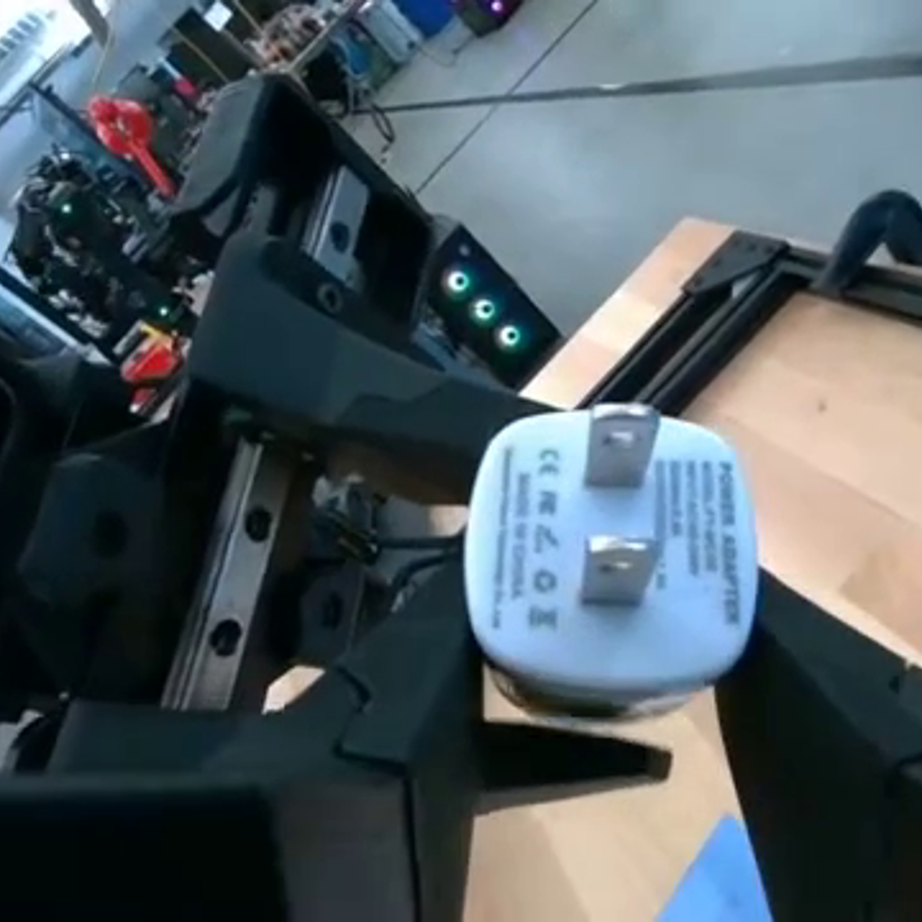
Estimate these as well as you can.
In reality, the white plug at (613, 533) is 3.1cm wide.
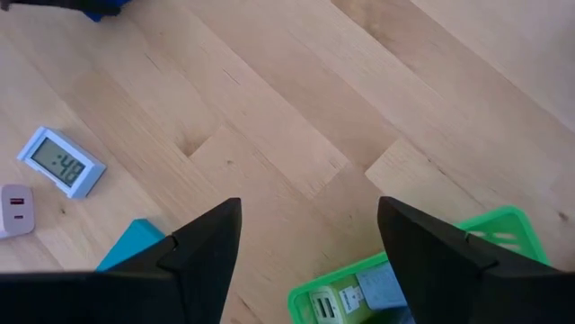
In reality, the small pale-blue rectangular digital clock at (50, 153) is 3.6cm wide.
